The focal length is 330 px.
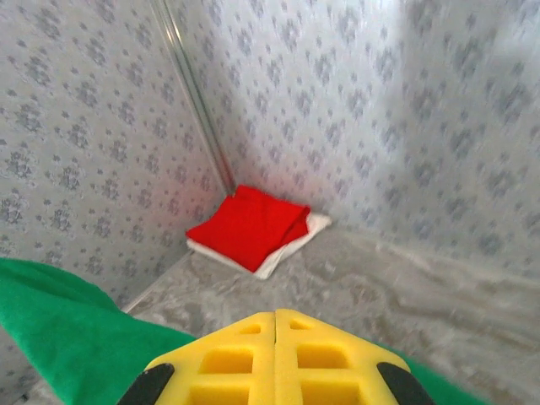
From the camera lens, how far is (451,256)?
631 millimetres

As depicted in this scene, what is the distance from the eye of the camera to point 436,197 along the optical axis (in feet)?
1.957

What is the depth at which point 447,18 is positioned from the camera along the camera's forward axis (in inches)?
17.24

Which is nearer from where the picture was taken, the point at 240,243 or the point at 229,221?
the point at 240,243

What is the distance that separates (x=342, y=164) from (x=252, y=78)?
0.873ft

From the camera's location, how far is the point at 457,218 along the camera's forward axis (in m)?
0.594

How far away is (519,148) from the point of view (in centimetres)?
47.2

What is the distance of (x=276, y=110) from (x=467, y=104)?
370 mm

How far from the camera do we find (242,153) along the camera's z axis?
881 millimetres

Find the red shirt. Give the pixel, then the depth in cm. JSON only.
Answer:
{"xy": [249, 224], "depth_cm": 82.3}

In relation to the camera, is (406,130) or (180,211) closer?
(406,130)

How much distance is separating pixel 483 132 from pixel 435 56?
0.441 feet

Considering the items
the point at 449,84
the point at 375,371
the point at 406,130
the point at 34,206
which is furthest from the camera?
the point at 34,206

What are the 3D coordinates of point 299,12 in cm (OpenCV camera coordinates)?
(4.9, -32.6, 55.9)

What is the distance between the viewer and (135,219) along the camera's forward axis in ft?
2.575

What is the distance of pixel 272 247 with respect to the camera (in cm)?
73.0

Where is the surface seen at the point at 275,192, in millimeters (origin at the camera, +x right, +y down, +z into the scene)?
(12, -27, 888)

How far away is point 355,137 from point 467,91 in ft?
0.674
